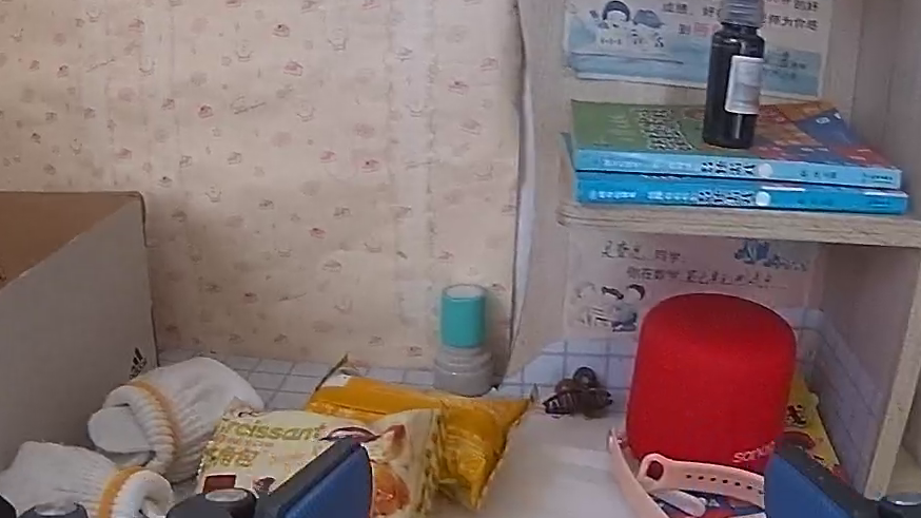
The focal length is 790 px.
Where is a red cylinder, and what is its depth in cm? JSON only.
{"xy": [714, 360], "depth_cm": 34.5}
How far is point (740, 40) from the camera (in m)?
0.324
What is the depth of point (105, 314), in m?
0.373
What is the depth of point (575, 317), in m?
0.459
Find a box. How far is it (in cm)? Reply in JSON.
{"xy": [53, 273], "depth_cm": 31.6}
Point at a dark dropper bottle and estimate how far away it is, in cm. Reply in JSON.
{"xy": [738, 50], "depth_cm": 32.5}
